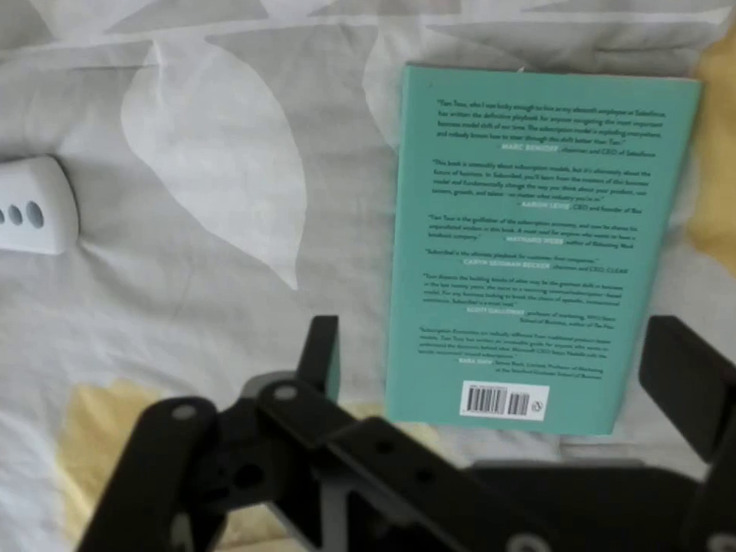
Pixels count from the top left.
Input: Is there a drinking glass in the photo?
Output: No, there isn't.
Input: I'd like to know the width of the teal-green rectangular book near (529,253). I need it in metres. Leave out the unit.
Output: 0.165
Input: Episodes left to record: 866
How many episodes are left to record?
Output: 866 episodes
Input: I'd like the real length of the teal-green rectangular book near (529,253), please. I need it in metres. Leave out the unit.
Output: 0.240
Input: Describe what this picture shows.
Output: A teal book lies back cover up on a grey, white and yellow leaf-patterned fabric, with part of a white object with grey buttons at the left and a black gripper at the bottom.
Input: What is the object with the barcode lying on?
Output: A leaf-patterned fabric
